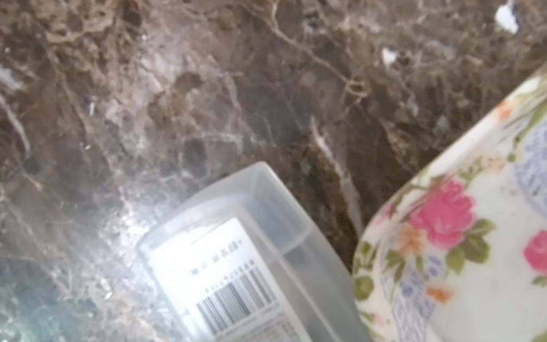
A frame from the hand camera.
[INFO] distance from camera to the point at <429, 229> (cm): 9
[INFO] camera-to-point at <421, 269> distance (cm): 9
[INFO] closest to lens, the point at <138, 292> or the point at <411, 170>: point at <411, 170>
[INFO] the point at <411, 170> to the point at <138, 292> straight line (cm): 9
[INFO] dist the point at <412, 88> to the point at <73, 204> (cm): 11
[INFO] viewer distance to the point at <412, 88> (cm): 9
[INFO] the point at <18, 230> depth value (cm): 13
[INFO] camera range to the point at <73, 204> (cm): 12
